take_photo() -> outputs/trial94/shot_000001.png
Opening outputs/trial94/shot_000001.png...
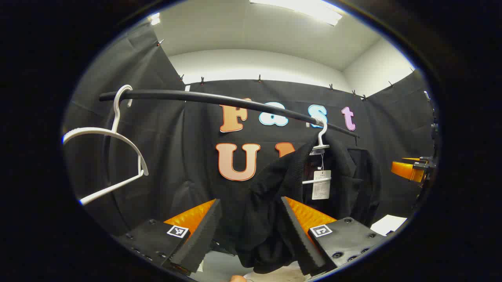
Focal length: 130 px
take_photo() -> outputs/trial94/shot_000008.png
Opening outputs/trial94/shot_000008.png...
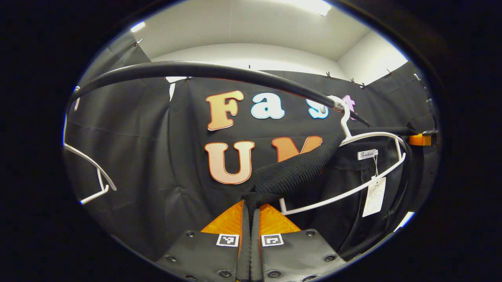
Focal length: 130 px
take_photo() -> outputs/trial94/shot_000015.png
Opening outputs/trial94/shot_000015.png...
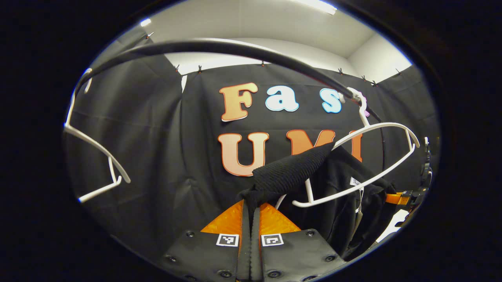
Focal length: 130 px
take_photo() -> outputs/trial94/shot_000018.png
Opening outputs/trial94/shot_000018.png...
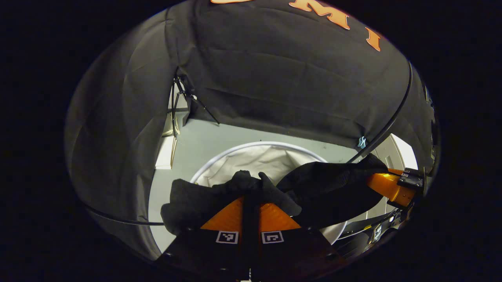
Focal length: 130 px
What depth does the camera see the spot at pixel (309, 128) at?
85.8 cm.
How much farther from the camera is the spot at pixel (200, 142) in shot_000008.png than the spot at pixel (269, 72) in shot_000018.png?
18.7 cm.
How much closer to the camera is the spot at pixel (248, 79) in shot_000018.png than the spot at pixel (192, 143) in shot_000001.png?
28.3 cm.
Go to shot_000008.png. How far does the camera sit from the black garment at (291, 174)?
13.1 cm.
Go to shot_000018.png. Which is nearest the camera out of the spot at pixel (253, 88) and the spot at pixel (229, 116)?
The spot at pixel (253, 88).
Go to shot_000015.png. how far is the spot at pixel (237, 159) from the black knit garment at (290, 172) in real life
65.7 cm.
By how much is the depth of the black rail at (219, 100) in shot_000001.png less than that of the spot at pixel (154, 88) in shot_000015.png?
38.3 cm.
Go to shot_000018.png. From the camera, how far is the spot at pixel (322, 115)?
72.5 cm.
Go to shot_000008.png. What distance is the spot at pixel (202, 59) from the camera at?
118.7 cm.
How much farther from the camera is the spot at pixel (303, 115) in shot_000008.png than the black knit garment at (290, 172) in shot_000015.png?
69.6 cm.
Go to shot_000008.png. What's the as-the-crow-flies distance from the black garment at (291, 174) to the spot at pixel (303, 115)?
81.5 cm.
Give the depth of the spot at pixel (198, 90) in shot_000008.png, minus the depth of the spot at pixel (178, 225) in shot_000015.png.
38.3 cm.
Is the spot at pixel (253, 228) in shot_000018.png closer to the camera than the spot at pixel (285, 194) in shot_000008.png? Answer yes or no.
Yes.
